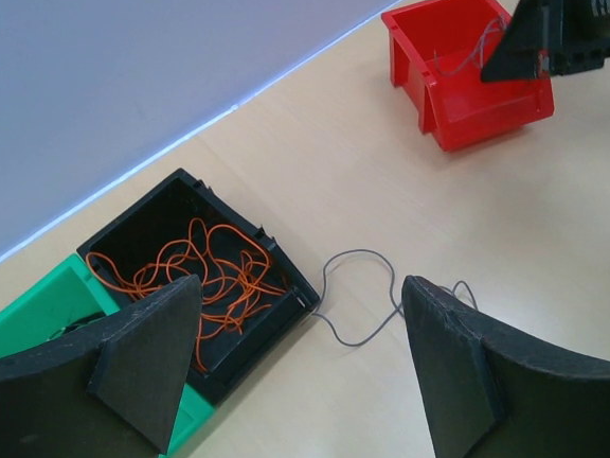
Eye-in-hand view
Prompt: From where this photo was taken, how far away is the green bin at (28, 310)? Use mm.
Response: 353 mm.

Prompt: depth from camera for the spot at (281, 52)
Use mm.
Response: 559 mm.

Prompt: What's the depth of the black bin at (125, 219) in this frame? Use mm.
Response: 376 mm.

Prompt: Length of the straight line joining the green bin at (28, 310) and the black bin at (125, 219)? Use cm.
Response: 10.9 cm.

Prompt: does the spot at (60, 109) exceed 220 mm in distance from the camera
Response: Yes.

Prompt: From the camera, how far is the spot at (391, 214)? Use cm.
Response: 41.6 cm.

